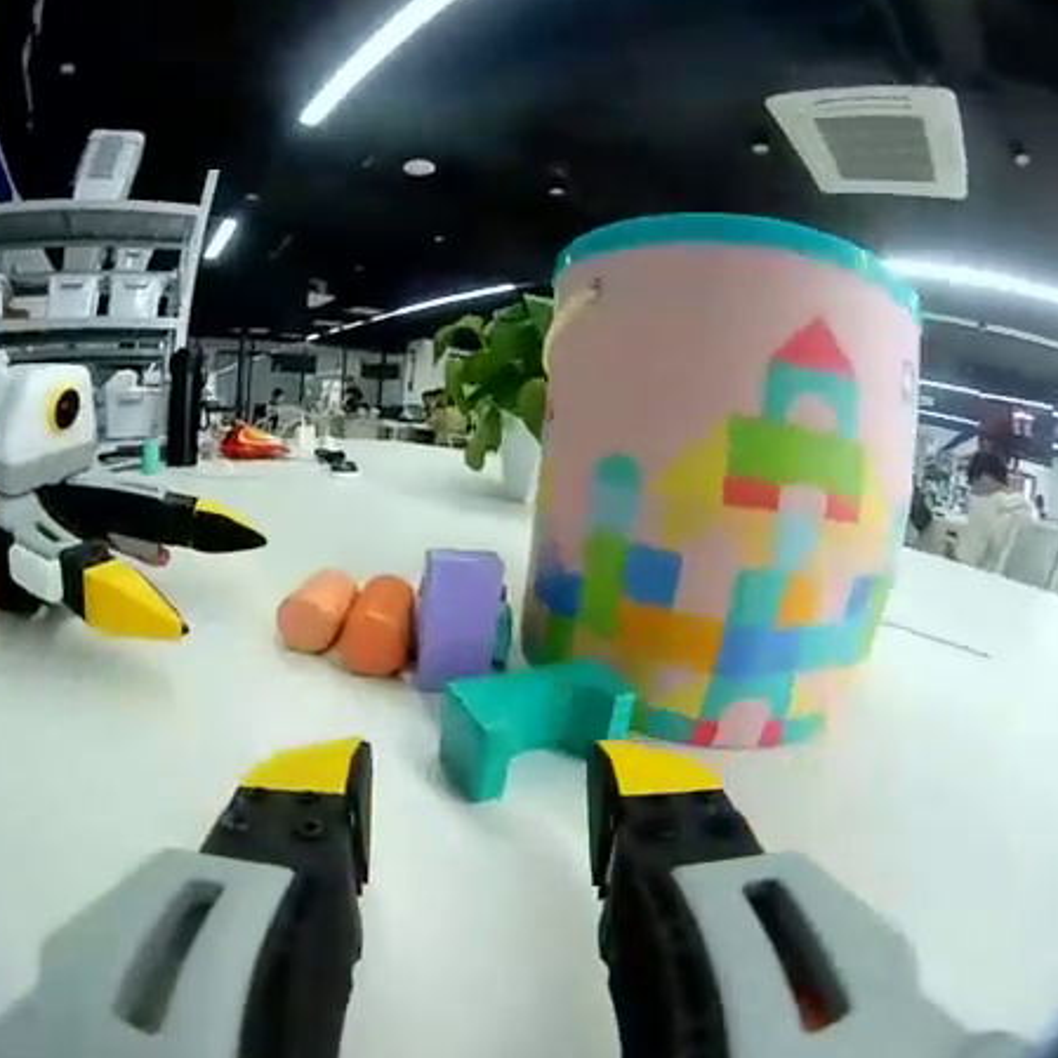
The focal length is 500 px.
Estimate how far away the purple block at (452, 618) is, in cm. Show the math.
True span: about 3.1 cm
Edge pixels: (418, 614), (495, 625)
Span in pixels = sqrt((495 - 418)^2 + (625 - 614)^2) = 78 px
Distance from the camera = focal length * true span / span in pixels = 500 * 3.1 / 78 = 19.9 cm
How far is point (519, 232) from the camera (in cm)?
377.1
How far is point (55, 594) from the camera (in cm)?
15.8
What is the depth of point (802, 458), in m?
0.137
